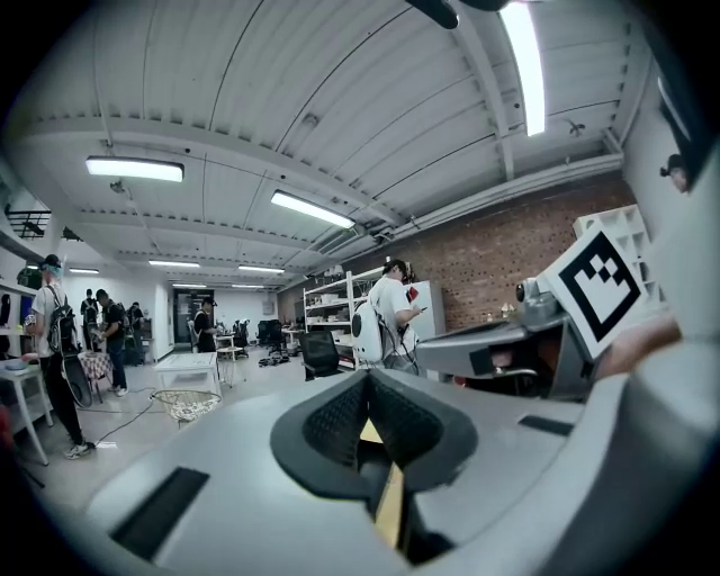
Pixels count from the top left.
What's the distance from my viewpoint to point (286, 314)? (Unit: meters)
5.40 m
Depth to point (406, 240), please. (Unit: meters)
3.18 m
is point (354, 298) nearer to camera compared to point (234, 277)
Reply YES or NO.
YES
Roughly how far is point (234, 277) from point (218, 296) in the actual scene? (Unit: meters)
0.82 m
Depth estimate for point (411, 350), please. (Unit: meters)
1.14 m
